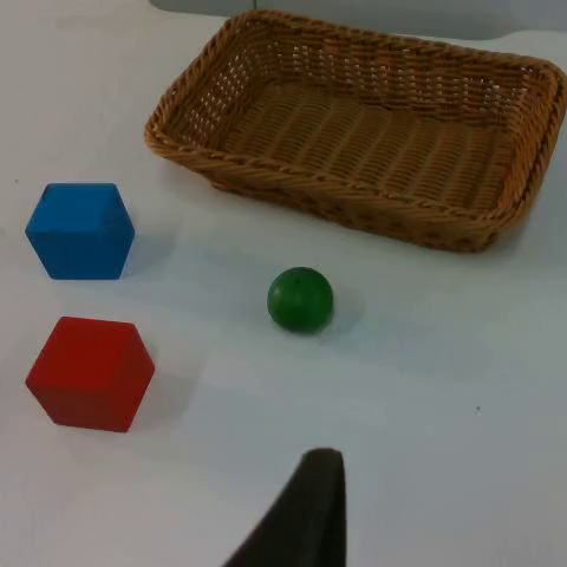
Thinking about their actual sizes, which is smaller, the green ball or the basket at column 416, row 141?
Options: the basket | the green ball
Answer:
the green ball
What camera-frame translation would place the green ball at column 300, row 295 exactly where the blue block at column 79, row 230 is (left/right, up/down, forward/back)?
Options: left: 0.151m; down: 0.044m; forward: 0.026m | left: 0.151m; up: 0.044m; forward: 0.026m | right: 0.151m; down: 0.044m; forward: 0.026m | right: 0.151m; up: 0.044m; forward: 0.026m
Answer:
left: 0.151m; up: 0.044m; forward: 0.026m
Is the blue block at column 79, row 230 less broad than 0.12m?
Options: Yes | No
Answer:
Yes
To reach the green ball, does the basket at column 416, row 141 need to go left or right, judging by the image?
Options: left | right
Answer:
left
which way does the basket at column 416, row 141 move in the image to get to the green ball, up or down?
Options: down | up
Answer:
down
